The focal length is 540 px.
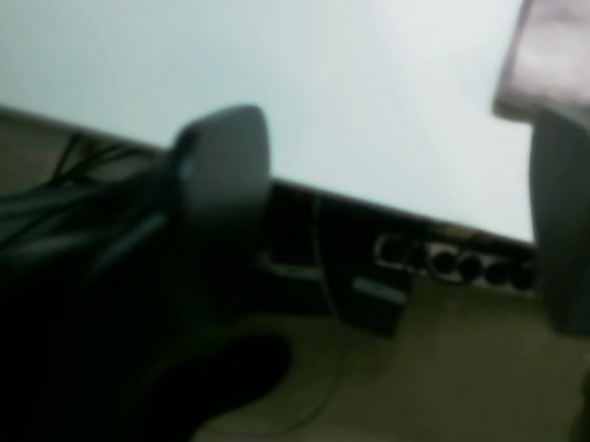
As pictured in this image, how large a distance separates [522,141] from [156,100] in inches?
4.34

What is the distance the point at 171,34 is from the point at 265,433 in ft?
3.080

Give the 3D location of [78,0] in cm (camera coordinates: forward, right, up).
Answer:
(17.6, -6.5, 6.8)

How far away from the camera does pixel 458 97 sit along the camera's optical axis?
147 mm

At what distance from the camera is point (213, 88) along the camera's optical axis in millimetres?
168

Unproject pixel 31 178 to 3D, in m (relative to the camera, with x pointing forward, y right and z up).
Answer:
(1.092, -0.468, 0.082)

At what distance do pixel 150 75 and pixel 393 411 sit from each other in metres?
0.878

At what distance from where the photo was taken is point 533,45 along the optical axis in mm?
140

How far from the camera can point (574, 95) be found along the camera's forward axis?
13.9 cm

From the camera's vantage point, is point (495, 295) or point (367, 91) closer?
point (367, 91)

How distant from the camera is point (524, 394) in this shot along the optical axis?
875 millimetres

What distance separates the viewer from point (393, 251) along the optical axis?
830 mm

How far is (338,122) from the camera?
0.518ft

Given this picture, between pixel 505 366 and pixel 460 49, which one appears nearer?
pixel 460 49

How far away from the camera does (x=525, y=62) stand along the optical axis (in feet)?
0.462

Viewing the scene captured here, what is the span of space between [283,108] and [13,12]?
0.091 metres

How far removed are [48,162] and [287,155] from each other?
1.017 meters

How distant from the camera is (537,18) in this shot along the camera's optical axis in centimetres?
13.9

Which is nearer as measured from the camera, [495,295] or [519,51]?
[519,51]

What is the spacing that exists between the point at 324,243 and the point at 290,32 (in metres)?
0.736

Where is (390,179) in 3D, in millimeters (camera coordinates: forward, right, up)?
(155, 28, 12)
